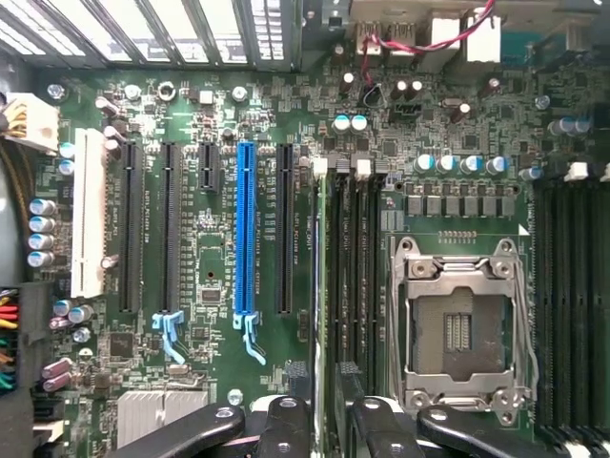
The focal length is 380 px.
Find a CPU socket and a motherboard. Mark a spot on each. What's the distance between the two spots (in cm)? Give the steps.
CPU socket: pixel (460, 307), depth ≈ 20.3 cm
Motherboard: pixel (272, 207), depth ≈ 20.5 cm
Offset in the image plane ≈ 11.6 cm
Depth offset = 20.5 − 20.3 = 0.2 cm
Straight-line distance = √(offset in the image plane² + depth offset²) = √(11.6² + 0.2²) = 11.6 cm
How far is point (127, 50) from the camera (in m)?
0.188
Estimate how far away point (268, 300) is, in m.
0.203
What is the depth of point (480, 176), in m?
0.209
